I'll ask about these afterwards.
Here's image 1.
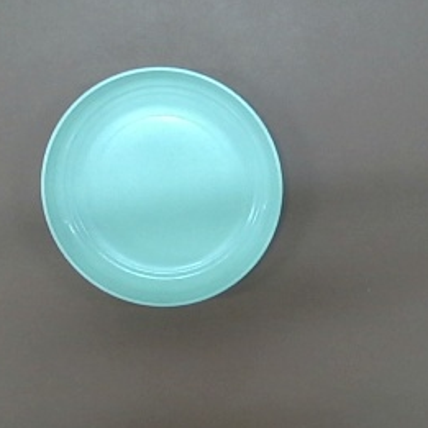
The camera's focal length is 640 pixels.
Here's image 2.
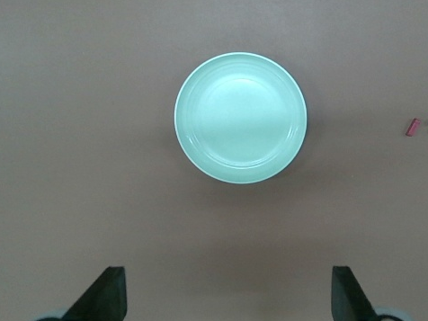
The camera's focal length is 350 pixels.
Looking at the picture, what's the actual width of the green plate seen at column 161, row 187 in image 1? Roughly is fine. 20 cm
